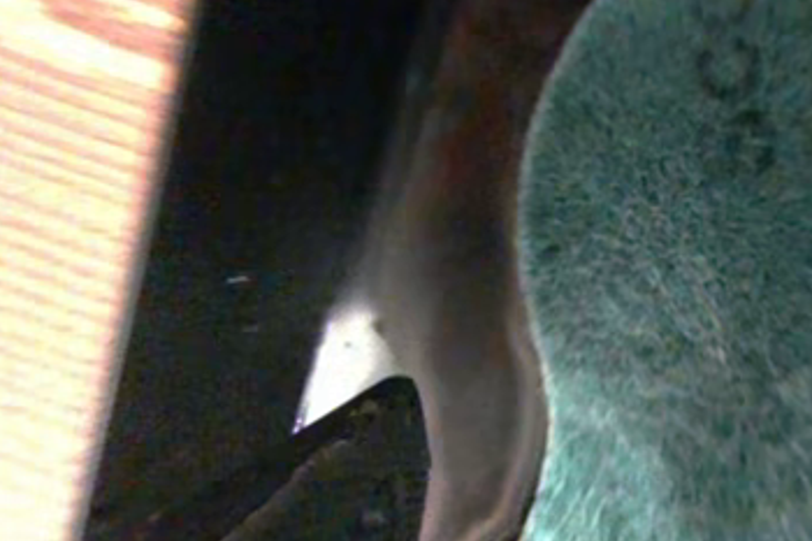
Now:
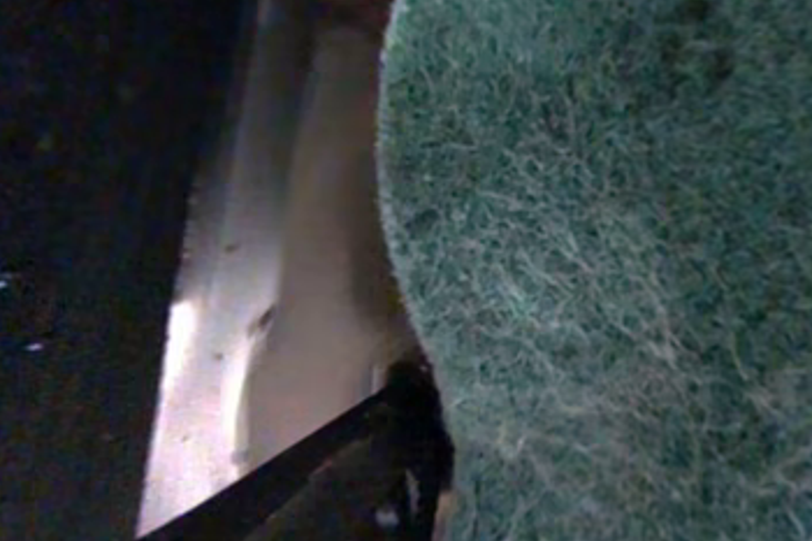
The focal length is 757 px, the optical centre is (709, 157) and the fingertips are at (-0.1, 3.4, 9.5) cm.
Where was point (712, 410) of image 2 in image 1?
[749, 396]
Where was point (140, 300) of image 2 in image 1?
[312, 300]
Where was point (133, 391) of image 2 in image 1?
[300, 365]
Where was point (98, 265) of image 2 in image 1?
[290, 273]
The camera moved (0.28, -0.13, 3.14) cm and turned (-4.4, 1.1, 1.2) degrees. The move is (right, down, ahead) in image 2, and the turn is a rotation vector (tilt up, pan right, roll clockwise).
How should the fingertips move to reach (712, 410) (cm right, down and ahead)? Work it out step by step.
Same point in image 1: (749, 396)
Lens distortion: small
Corrected for the turn = (749, 396) rotated by (4.4, -1.1, -1.2) degrees = (738, 333)
Disparity in y = 333 − 410 = -77 px
Pixels from centre = 333 − 157 = 176 px
Depth = (focal length × move down − pixels from centre × move ahead) ÷ disparity = (757 × (-0.13) − 176 × 3.14) ÷ (-77) = (-98.41 − 552.64) ÷ (-77) = -651.05 ÷ (-77) = 8.5 cm
Right of the camera = (x − centre x) × depth ÷ focal length = (712 − 709) × 8.5 ÷ 757 = 0.0 cm
Down from the camera = (y − centre y) × depth ÷ focal length = (410 − 157) × 8.5 ÷ 757 = 2.8 cm
Offset = (right, down, depth) − fingertips = (0.0, 2.8, 8.5) − (-0.1, 3.4, 9.5) = (0.1, -0.6, -1.0) cm
Between the fingers? yes
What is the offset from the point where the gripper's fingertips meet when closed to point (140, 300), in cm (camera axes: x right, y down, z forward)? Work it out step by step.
Same point in image 1: (312, 300)
Lens distortion: small
Corrected for the turn = (312, 300) rotated by (4.4, -1.1, -1.2) degrees = (301, 250)
Disparity in x = 301 − 140 = 161 px
Pixels from centre = 301 − 709 = -408 px
Depth = (focal length × move right − pixels from centre × move ahead) ÷ disparity = (757 × 0.28 − (-408) × 3.14) ÷ 161 = (211.96 − (-1281.12)) ÷ 161 = 1493.08 ÷ 161 = 9.3 cm
Right of the camera ≈ -7.1 cm
Down from the camera ≈ 1.8 cm
Offset = (right, down, depth) − fingertips = (-7.1, 1.8, 9.3) − (-0.1, 3.4, 9.5) = (-7.0, -1.6, -0.2) cm
Between the fingers? no
